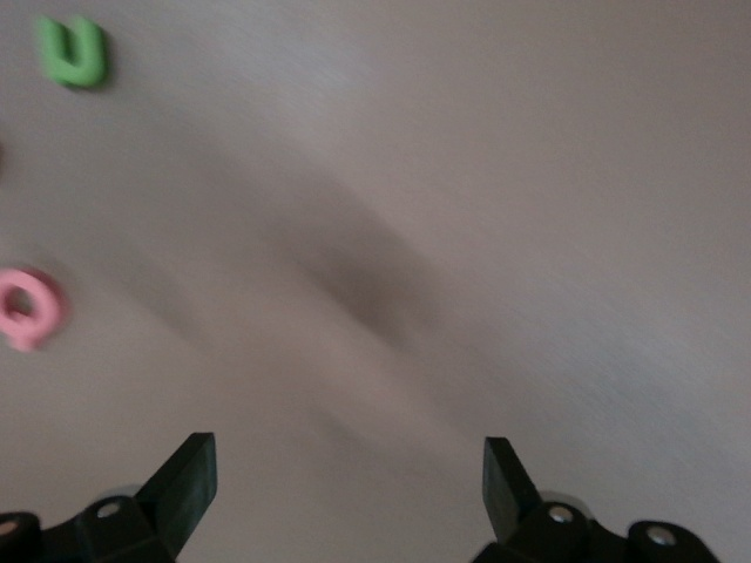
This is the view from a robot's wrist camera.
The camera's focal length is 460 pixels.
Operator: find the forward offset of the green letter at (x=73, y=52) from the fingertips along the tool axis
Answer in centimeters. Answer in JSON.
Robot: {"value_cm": 4.0}
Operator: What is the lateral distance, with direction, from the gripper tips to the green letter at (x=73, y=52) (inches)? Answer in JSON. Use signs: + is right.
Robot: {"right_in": -4.7}
